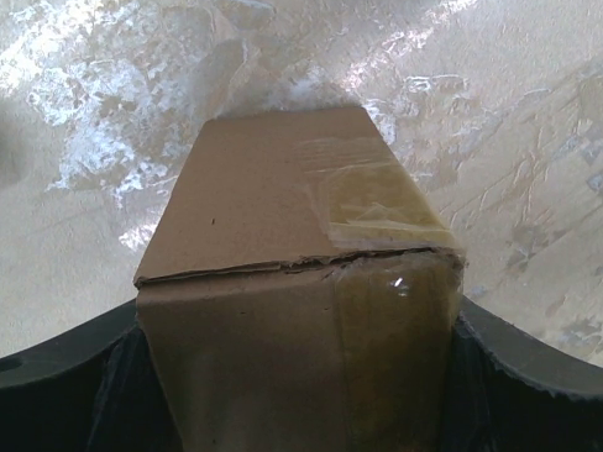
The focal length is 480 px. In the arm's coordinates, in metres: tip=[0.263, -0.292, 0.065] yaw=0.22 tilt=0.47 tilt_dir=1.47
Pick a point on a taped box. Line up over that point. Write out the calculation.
Taped box: pixel (300, 298)
Going straight down, the gripper lands at: (312, 269)
Error right in the picture ≈ -0.007 m
Error up in the picture ≈ 0.027 m, ignoring height (the point only appears below the landing spot because of the viewpoint)
Picture right, in the arm's axes = (cos(yaw), sin(yaw)) = (cos(0.22), sin(0.22)) = (0.976, 0.218)
Picture up, in the arm's axes = (-sin(yaw), cos(yaw)) = (-0.218, 0.976)
Move = error right × picture right + error up × picture up = -0.007 × (0.976, 0.218) + 0.027 × (-0.218, 0.976) = (-0.013, 0.025) m
New position = tip + move = (0.263, -0.292) + (-0.013, 0.025) = (0.250, -0.267) m
Distance to move = √((-0.013)² + 0.025²) = 0.028 m
Lined up to begin with (within 0.02 m)? 0.028 ≥ 0.02, so no
